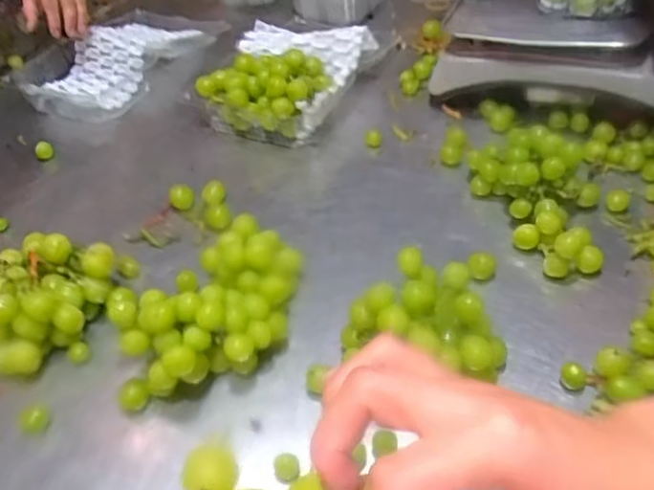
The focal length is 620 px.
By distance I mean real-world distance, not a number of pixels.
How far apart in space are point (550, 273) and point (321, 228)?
0.255 m

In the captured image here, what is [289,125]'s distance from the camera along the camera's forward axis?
75.3cm

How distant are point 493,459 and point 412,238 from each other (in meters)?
0.490

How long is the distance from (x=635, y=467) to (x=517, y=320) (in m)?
0.383

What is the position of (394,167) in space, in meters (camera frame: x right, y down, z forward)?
(0.083, -0.094, 0.760)

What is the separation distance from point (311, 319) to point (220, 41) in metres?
0.565

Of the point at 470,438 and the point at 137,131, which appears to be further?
the point at 137,131

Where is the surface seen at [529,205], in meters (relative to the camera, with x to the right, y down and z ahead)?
(0.213, -0.042, 0.654)

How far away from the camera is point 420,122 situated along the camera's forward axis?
32.58 inches

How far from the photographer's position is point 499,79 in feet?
2.579

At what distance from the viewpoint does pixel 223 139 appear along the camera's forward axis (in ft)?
2.649

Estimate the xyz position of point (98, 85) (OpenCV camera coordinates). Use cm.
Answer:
(-33.8, -23.5, 91.5)

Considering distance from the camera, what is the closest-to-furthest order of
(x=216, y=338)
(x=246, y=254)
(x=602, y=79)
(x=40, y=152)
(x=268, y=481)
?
(x=268, y=481), (x=216, y=338), (x=246, y=254), (x=602, y=79), (x=40, y=152)

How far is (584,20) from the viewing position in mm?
754

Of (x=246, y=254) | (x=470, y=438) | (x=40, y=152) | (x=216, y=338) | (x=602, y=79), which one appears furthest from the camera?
(x=40, y=152)

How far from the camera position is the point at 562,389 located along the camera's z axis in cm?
53.4

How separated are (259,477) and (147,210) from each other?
1.297 feet

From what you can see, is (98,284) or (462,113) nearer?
(98,284)

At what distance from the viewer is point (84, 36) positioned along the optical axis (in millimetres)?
929

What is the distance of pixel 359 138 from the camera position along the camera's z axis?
0.791m

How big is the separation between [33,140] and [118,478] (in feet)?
1.768

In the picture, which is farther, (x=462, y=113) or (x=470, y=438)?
(x=462, y=113)

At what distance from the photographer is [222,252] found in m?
0.625
